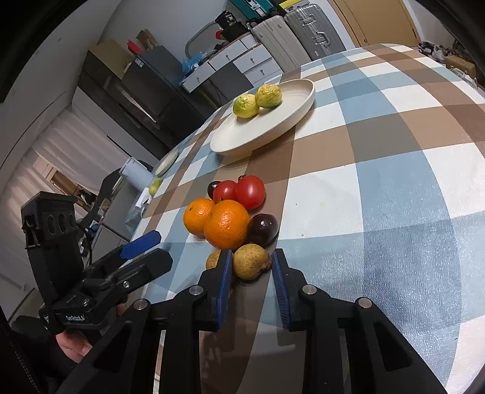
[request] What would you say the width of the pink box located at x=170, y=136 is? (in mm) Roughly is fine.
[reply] The camera can't see the pink box from here.
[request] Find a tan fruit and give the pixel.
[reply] x=251, y=261
